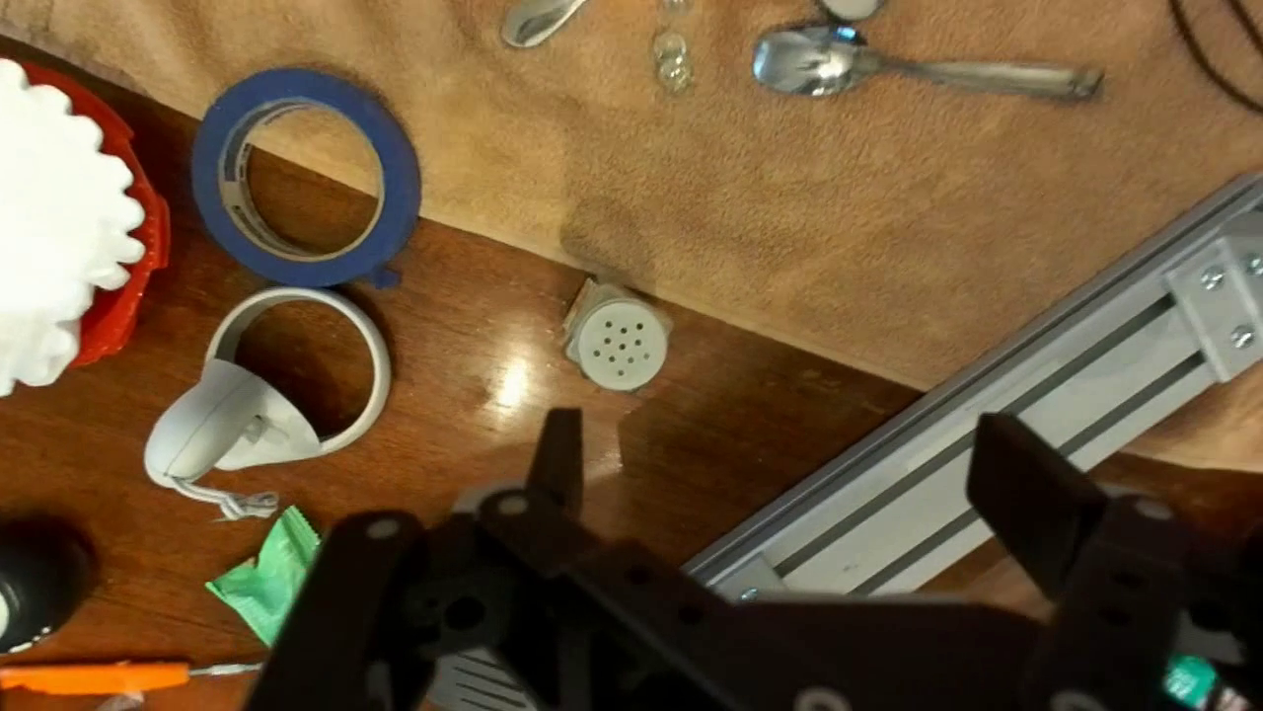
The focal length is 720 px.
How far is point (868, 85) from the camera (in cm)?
40.8
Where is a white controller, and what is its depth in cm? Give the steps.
Position in the image: (232, 426)
Edges: (204, 360), (339, 449)
Span in the image = sqrt((339 - 204)^2 + (449 - 360)^2) = 162 px
Actual span ≈ 7.9 cm
Depth = focal length * actual span / span in the image = 720 * 7.9 / 162 = 35.1 cm
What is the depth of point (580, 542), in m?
0.101
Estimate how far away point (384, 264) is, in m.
0.397
